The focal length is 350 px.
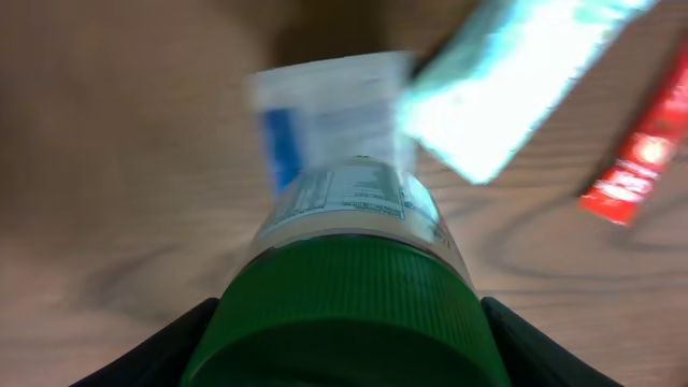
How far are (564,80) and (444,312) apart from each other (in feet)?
0.621

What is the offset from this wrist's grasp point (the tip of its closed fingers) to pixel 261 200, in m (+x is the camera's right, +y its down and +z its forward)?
(-0.058, -0.029, 0.146)

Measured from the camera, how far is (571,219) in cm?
24.6

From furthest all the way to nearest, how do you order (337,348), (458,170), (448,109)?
(458,170), (448,109), (337,348)

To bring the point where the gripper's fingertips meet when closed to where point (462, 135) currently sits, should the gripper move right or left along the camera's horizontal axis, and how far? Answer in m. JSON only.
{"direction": "right", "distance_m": 0.071}

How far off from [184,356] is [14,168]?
258 millimetres

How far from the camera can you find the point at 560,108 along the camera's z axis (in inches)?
8.81

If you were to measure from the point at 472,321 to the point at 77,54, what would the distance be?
26.4 centimetres

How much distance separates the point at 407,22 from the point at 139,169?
0.653ft

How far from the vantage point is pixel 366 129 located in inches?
6.33

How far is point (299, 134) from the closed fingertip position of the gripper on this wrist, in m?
0.087

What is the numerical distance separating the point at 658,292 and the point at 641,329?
33mm

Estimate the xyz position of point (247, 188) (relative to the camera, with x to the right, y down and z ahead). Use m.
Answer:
(-0.068, -0.004, 0.239)

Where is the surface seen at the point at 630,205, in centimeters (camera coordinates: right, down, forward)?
(19.0, 0.8, 23.1)

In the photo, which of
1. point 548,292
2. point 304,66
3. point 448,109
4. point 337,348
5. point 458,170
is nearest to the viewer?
point 337,348

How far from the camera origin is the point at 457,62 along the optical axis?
18.8 cm

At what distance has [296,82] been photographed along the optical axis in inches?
5.82

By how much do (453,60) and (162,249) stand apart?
232 mm

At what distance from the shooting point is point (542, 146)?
231 millimetres

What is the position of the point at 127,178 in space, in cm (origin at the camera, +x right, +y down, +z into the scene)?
(-15.0, -1.0, 23.7)

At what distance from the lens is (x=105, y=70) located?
21.6 centimetres

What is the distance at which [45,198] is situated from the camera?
240 mm

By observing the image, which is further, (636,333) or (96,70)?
(636,333)

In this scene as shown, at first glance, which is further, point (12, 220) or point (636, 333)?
point (636, 333)

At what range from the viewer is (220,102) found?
0.729 ft

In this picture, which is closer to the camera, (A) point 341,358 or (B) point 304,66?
(A) point 341,358

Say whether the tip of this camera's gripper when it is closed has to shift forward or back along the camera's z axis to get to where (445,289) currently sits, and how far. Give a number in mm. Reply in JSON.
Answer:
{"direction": "back", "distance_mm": 24}
